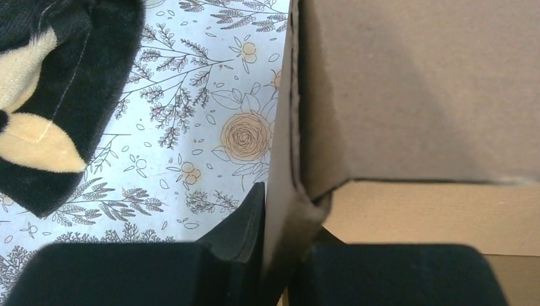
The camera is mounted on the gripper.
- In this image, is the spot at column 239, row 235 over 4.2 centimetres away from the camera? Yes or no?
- Yes.
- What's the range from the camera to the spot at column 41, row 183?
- Somewhere near 22.1 centimetres.
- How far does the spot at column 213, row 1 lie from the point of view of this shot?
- 24.0 centimetres from the camera.
